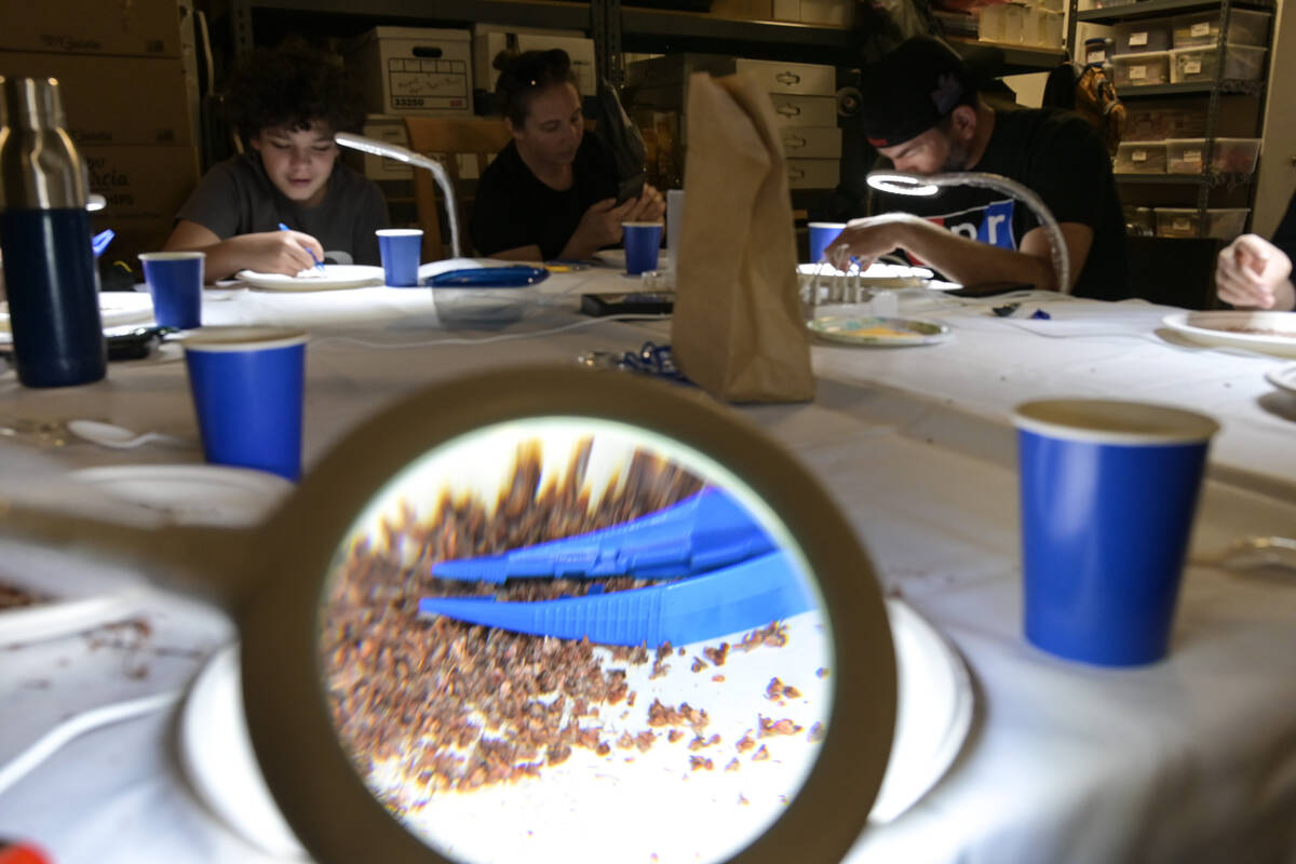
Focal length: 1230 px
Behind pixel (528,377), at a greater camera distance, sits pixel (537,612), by 16.0 centimetres.
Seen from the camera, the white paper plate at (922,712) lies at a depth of 46.7 centimetres.
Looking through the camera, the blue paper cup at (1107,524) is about 49.0 centimetres away.
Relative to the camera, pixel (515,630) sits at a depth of 52.5 centimetres.
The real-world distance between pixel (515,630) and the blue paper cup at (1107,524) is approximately 24.6 centimetres.
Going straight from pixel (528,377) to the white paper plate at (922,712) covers 21.1 centimetres.
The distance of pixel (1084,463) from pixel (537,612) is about 23.2 centimetres.
